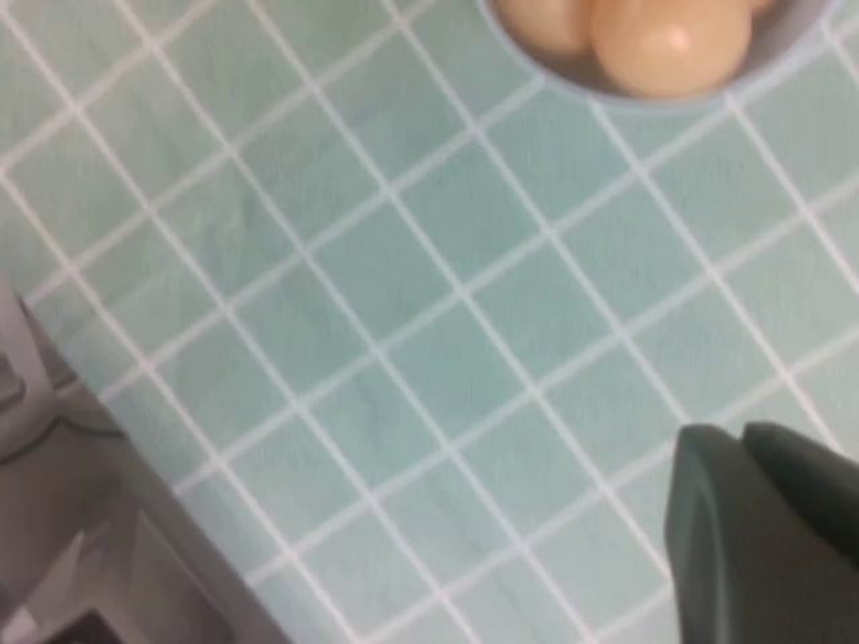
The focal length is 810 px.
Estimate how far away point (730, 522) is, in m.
0.09
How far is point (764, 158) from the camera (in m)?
0.30
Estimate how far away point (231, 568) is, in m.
0.33
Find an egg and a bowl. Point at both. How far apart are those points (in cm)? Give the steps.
Egg: pixel (661, 47), depth ~ 23.5 cm
Bowl: pixel (783, 27), depth ~ 25.3 cm
Difference in the image plane ~ 4.5 cm
Depth difference = 25.3 - 23.5 = 1.8 cm
Straight-line distance = sqrt(difference in the image plane**2 + depth difference**2) = sqrt(4.5**2 + 1.8**2) = 4.8 cm
